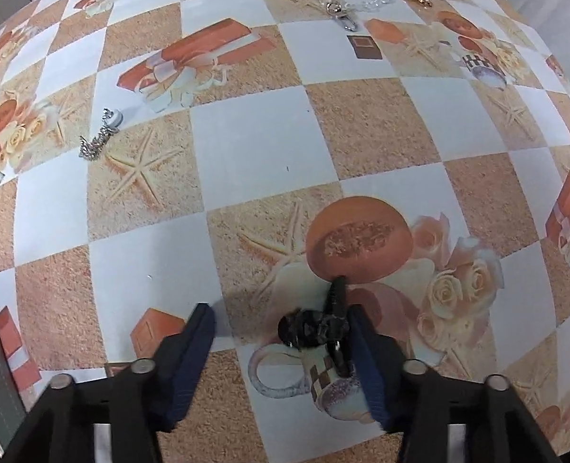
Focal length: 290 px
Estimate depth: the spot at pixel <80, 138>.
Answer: 5.6 inches.
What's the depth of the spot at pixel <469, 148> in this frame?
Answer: 6.0 inches.
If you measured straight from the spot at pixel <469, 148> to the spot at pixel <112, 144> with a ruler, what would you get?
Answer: 8.5 inches.
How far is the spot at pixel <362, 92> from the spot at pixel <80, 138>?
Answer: 6.9 inches.
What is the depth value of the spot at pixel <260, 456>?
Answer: 4.2 inches.
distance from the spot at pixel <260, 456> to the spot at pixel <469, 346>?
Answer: 4.7 inches.
